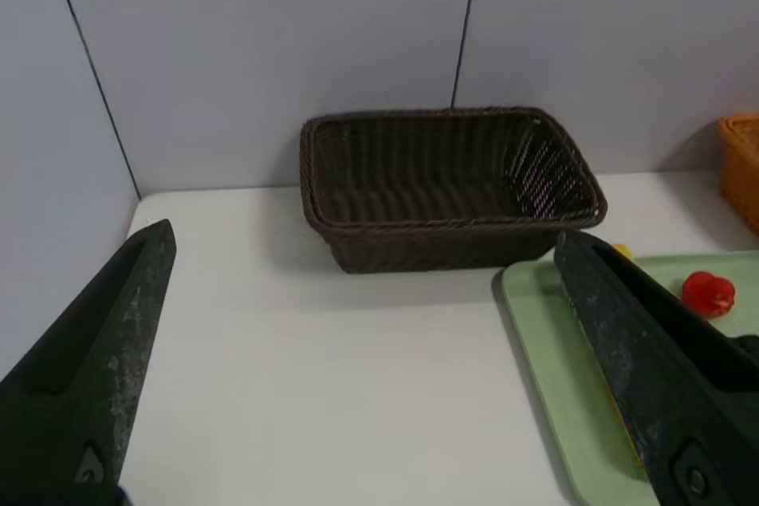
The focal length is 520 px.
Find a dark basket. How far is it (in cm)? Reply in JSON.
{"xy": [450, 187], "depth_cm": 64.3}
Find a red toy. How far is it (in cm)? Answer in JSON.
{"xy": [709, 291], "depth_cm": 49.4}
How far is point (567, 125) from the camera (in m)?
0.630
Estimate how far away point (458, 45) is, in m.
0.553
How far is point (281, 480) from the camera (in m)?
0.415
